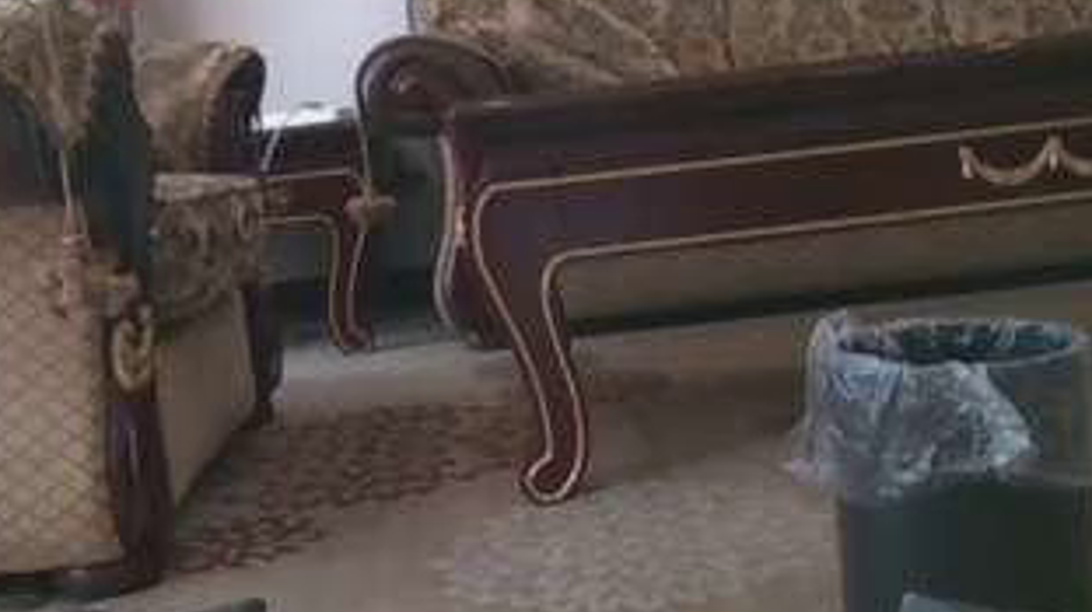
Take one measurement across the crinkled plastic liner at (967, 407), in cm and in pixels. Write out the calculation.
Actual size ≈ 22.1 cm
Opposite edges: (806, 407), (1086, 407)
Size in the image = 1086 - 806 = 280 px
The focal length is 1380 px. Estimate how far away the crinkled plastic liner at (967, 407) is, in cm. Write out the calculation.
Depth = focal length × actual size / size in the image = 1380 × 22.1 / 280 = 108.9 cm
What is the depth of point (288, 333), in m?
3.352
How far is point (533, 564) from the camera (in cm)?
152.2
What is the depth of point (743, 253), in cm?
276.2
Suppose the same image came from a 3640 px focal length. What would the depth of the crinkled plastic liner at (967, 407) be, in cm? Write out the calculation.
Depth = focal length × actual size / size in the image = 3640 × 22.1 / 280 = 287.3 cm
